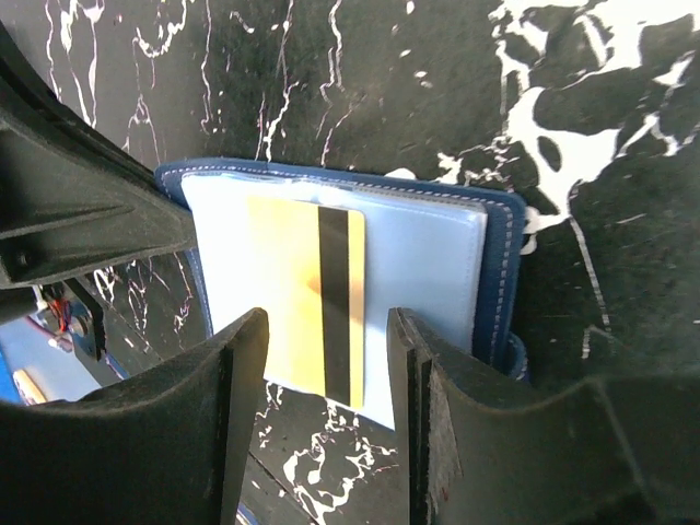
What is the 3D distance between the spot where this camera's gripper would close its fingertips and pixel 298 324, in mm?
33

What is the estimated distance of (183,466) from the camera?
6.9cm

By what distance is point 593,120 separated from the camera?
0.103 m

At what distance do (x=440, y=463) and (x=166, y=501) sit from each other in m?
0.047

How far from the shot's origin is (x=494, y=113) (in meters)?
0.115

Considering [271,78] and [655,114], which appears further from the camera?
[271,78]

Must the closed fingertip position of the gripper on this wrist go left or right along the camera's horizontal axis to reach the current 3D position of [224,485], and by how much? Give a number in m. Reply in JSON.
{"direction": "left", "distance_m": 0.020}

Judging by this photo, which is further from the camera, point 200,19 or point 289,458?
point 289,458

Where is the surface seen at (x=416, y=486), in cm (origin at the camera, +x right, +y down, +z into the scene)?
(1.6, 5.4, 10.5)

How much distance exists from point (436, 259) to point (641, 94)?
2.57 inches

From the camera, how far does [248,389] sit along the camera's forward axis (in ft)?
0.389

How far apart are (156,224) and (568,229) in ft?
0.529

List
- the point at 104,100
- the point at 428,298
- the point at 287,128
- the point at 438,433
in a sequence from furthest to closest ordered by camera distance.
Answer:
the point at 104,100 → the point at 287,128 → the point at 428,298 → the point at 438,433

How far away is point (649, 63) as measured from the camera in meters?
0.093

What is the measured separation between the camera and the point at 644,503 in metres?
0.033

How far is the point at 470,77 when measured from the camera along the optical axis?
11.6cm

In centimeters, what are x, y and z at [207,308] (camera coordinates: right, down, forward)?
(-7.5, 2.2, 22.6)

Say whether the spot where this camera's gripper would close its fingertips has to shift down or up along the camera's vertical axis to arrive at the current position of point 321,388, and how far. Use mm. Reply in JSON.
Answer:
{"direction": "down", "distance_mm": 36}

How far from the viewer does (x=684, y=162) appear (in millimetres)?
95

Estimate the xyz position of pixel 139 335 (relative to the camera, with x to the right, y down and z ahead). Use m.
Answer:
(-0.155, 0.050, 0.314)

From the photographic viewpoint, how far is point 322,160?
15.6 centimetres

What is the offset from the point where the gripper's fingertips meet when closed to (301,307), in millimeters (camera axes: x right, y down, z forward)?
(-12, 0, 25)

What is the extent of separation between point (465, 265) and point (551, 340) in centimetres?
3.4

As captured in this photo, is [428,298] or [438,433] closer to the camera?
[438,433]

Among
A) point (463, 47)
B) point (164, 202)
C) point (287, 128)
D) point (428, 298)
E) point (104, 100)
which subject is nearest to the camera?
point (463, 47)

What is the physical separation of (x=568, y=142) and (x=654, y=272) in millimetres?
39

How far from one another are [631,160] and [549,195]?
0.066 ft
